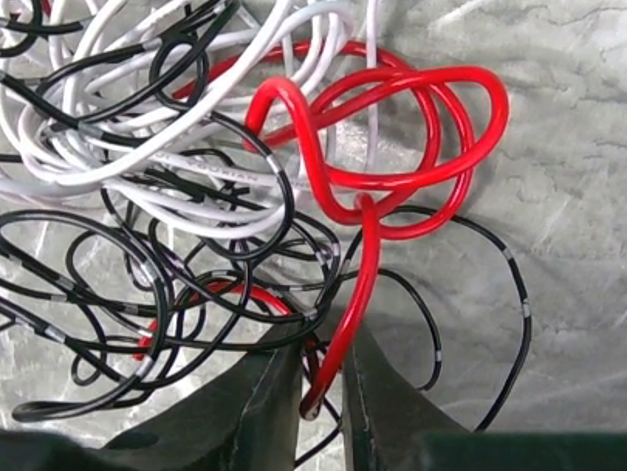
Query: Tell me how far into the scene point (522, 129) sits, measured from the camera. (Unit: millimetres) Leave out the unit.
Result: 118
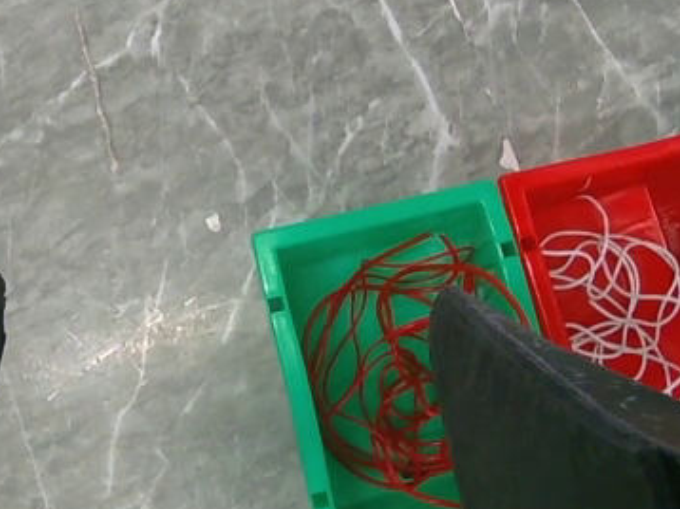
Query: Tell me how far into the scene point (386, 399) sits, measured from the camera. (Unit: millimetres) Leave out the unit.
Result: 417
